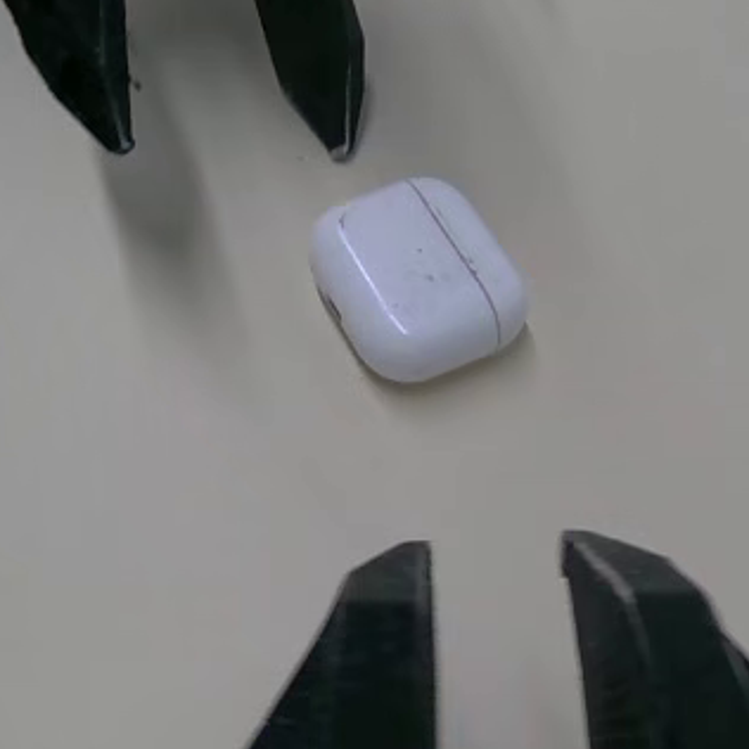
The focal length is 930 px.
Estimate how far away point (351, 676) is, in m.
0.071
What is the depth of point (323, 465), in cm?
21.4
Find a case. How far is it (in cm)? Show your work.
Pixel: (418, 278)
Endpoints: (382, 189), (455, 372)
Size in the image = sqrt((455 - 382)^2 + (372 - 189)^2) = 197 px
Actual size: about 4.9 cm
Distance from the camera = focal length * actual size / size in the image = 930 * 4.9 / 197 = 23.1 cm
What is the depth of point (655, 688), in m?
0.069
